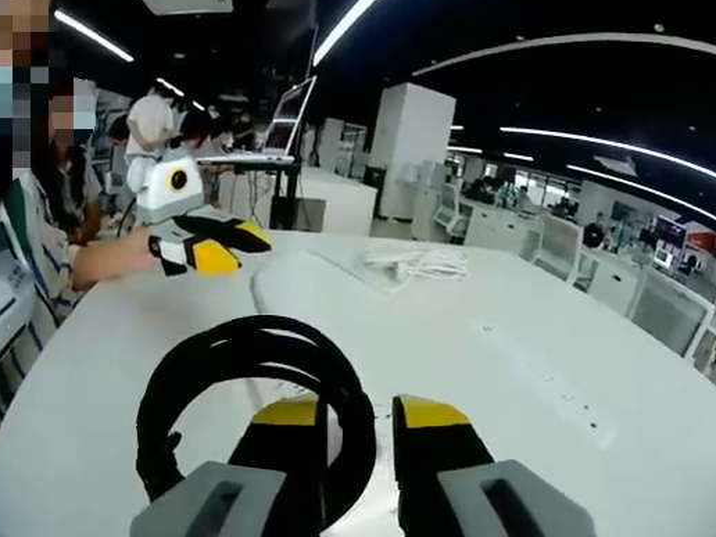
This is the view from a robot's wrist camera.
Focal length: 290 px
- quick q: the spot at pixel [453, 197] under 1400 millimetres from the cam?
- no
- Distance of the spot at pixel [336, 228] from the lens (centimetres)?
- Around 231.7 centimetres.
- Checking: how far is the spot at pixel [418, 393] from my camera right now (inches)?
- 10.9 inches or so.
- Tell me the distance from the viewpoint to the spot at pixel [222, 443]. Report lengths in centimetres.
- Close to 17.9 centimetres.
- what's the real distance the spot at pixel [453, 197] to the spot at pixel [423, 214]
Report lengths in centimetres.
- Approximately 65.0 centimetres.
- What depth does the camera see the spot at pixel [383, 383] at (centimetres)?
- About 28.4 centimetres from the camera.
